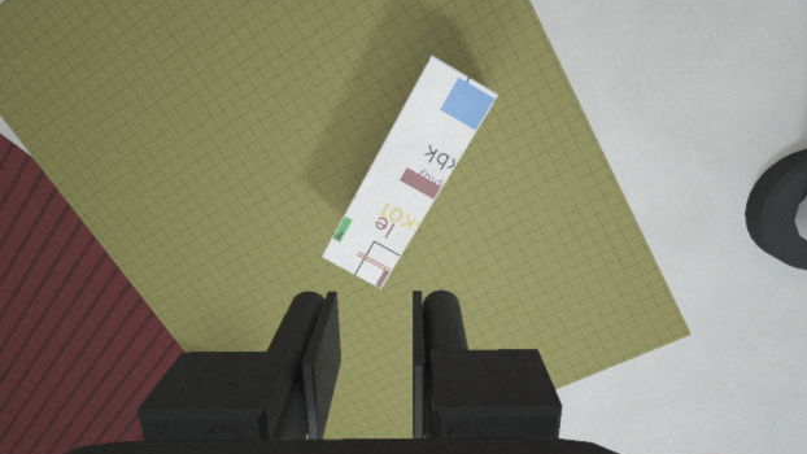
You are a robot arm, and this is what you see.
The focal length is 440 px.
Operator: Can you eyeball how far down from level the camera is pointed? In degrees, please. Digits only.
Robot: 69
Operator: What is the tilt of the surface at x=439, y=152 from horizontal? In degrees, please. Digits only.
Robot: 0
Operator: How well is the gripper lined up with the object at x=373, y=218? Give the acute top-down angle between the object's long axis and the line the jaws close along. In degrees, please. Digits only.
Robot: 60
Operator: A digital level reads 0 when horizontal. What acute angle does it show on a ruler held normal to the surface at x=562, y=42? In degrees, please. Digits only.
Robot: 90
